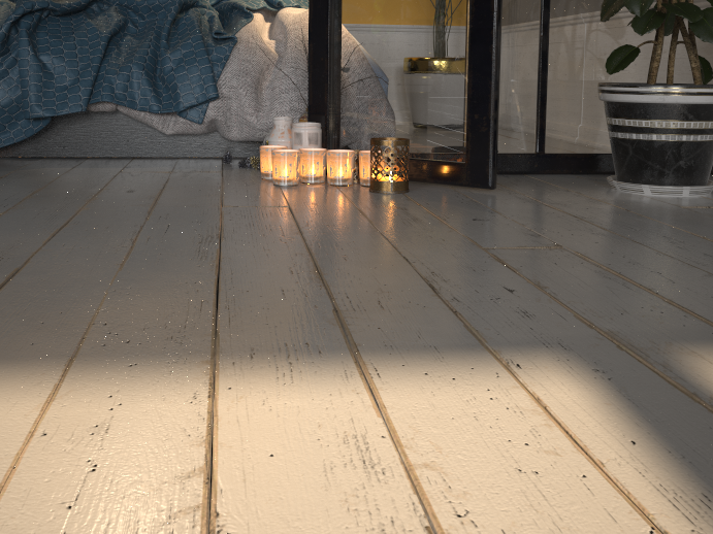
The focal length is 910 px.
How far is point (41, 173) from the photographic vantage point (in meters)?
2.71

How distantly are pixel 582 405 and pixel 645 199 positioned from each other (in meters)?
1.56

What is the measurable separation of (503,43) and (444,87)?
437 mm

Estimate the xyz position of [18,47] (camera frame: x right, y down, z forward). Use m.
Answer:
(-1.13, -0.73, 2.97)

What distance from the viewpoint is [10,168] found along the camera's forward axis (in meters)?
2.82

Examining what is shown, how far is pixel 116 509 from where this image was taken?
0.68 meters

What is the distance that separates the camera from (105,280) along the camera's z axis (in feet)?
4.53

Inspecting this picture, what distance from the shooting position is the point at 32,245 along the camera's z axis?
5.36 ft

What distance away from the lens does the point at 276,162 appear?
247 centimetres

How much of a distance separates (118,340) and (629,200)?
1.59 meters

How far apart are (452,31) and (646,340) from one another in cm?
149

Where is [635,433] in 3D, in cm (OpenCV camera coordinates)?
(25, 15, 84)

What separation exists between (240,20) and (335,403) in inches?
101

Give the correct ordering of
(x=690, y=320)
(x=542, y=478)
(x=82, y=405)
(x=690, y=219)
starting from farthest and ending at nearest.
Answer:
(x=690, y=219)
(x=690, y=320)
(x=82, y=405)
(x=542, y=478)

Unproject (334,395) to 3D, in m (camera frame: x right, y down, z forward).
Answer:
(-0.02, 0.13, 0.92)

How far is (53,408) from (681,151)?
6.35 ft

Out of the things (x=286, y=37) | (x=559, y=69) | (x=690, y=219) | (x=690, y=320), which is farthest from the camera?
(x=286, y=37)

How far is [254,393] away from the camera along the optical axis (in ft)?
3.03

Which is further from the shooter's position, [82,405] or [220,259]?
[220,259]

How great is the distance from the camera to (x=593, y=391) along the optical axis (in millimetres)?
947

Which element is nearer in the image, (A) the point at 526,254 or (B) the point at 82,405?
(B) the point at 82,405

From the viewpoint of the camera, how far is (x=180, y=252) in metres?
1.60

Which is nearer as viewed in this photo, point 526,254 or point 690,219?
point 526,254
